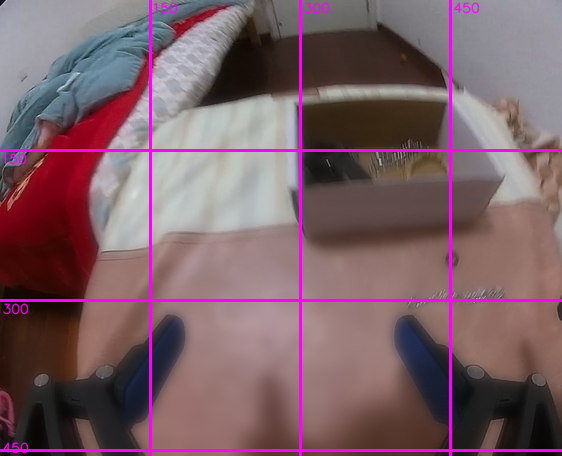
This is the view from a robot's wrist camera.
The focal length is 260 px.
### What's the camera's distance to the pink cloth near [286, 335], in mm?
196 mm

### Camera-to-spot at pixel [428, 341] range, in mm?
79 mm

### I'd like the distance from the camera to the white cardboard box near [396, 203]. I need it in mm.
192 mm

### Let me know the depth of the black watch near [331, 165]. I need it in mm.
218 mm

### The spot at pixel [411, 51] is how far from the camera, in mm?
1297 mm

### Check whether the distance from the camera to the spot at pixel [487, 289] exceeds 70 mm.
yep

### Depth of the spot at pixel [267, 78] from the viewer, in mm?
1350 mm

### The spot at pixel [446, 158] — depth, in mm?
249 mm

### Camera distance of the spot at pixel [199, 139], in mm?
358 mm

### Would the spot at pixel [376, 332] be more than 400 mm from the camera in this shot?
nope

